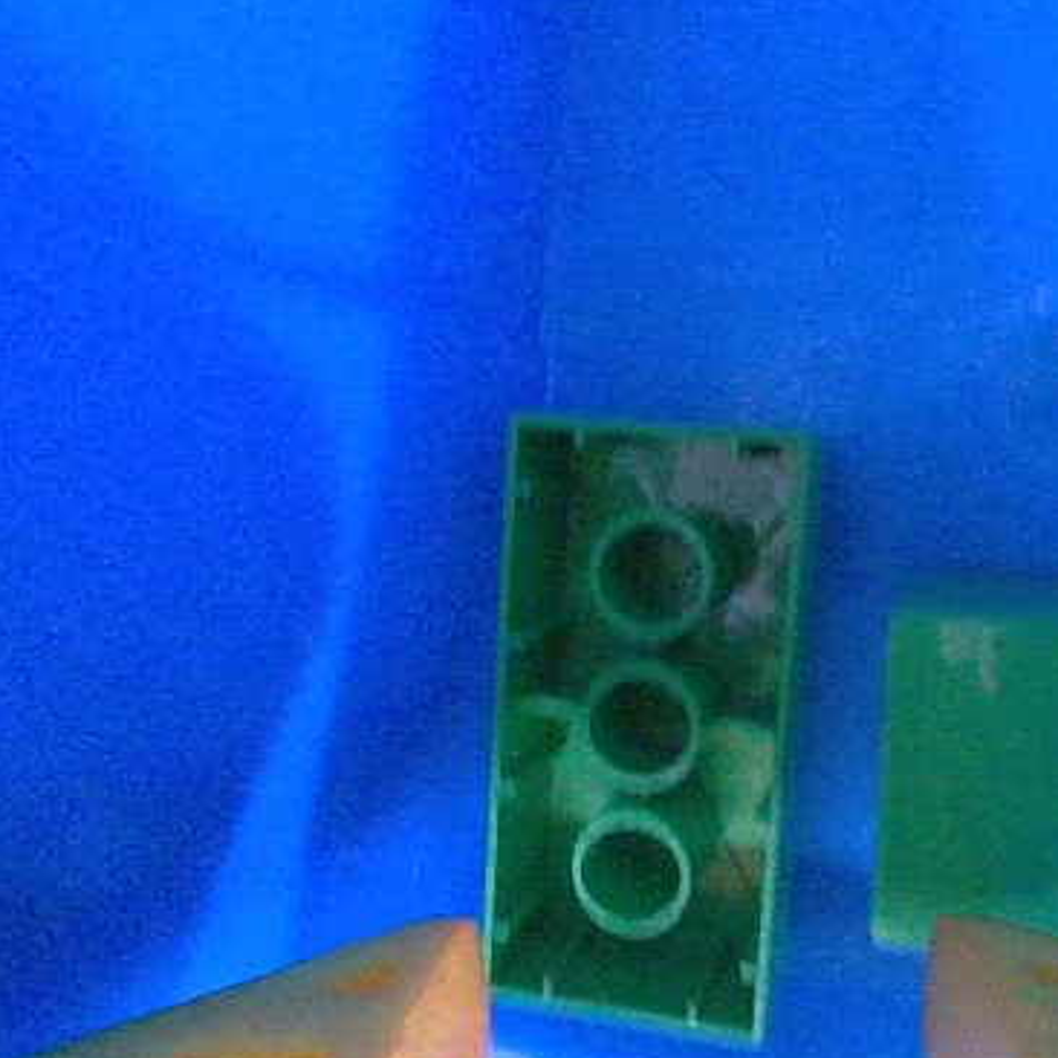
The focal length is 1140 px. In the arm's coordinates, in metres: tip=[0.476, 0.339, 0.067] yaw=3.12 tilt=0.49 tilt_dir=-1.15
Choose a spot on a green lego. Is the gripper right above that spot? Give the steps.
Green lego: pixel (660, 542)
Spot straight below the gripper: (771, 856)
Gap right in the image ≈ -0.012 m
Gap up in the image ≈ 0.035 m
Image right, in the arm's axes = (cos(yaw), sin(yaw)) = (cos(3.12), sin(3.12)) = (-1.000, 0.022)
Image up, in the arm's axes = (-sin(yaw), cos(yaw)) = (-0.022, -1.000)
Move = gap right × image right + gap up × image up = -0.012 × (-1.000, 0.022) + 0.035 × (-0.022, -1.000) = (0.011, -0.035) m
Goal = tip + move = (0.476, 0.339) + (0.011, -0.035) = (0.487, 0.304) m
Distance to move = √(0.011² + (-0.035)²) = 0.037 m
Lined up (within 0.02 m)? 0.037 ≥ 0.02, so no
